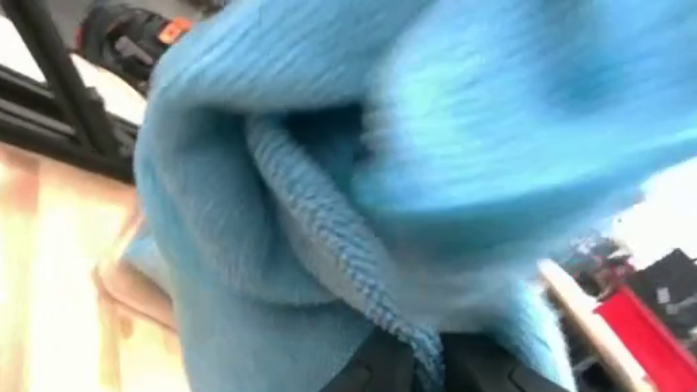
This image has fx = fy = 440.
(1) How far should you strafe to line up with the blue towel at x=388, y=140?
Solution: Left by 9 millimetres
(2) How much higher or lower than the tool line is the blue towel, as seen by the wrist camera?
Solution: Up by 46 millimetres
